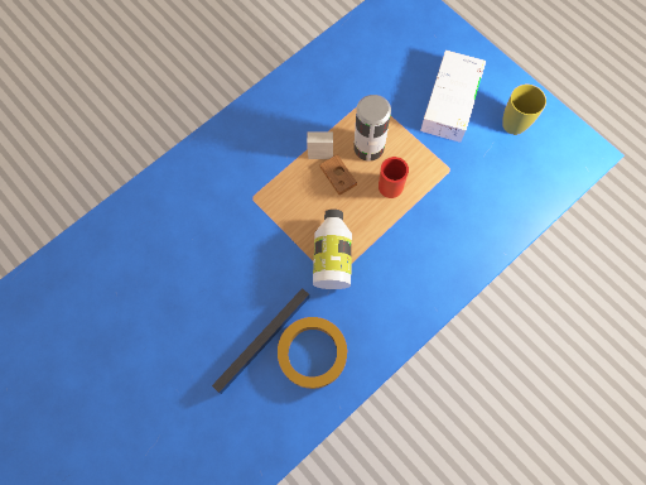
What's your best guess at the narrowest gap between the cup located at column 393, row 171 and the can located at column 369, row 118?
32 mm
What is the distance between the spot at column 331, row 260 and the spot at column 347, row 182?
161 mm
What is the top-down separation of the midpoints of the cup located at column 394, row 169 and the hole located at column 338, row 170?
91 mm
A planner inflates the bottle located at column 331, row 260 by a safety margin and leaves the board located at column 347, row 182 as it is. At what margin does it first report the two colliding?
42 mm
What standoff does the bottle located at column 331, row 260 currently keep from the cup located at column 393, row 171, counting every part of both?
79 mm
